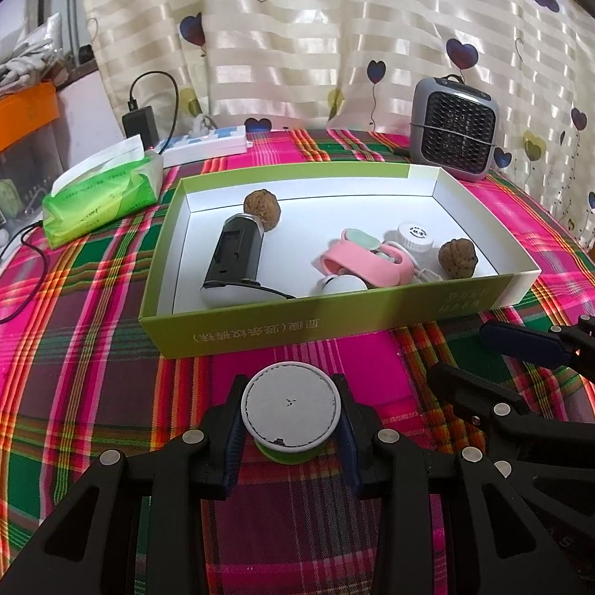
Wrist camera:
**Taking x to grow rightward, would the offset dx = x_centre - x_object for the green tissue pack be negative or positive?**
positive

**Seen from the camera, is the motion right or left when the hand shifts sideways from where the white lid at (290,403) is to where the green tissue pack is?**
left

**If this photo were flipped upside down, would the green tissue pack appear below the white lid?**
yes

